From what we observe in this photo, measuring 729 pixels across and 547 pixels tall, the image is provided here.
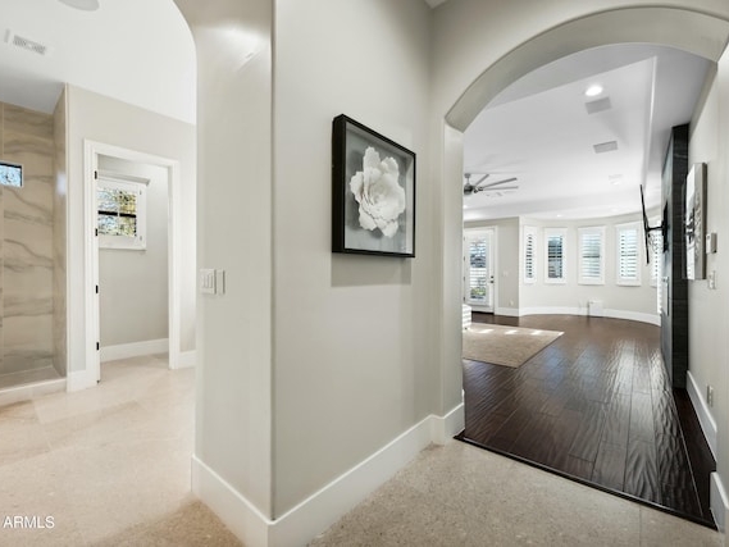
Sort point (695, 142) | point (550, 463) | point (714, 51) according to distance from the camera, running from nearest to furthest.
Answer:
point (714, 51) → point (550, 463) → point (695, 142)

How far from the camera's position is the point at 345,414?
1.64m

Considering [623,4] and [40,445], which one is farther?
[40,445]

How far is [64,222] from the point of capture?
334cm

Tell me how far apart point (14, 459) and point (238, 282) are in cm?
198

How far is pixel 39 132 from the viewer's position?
366cm

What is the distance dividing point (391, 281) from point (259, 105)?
105 cm

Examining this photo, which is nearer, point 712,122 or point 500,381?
point 712,122

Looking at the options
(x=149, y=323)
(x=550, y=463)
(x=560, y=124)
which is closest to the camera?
(x=550, y=463)

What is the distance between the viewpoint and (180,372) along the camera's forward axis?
387 cm

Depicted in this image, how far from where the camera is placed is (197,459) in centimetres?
175

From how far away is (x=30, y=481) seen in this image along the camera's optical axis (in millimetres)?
1893

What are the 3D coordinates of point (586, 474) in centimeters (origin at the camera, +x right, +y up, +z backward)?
(120, -109, -186)

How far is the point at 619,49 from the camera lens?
7.35 feet

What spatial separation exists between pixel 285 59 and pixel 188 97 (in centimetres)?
278

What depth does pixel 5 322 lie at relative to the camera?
3.50m

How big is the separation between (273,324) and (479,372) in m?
3.11

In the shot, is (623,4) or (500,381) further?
(500,381)

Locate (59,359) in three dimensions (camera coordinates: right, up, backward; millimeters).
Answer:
(-3015, -850, -3522)

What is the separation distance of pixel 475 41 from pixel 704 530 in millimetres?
2650

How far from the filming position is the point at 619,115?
3.62 meters

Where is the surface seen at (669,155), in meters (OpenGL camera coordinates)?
(3.13, 1.21, -3.49)

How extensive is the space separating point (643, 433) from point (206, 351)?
2821mm
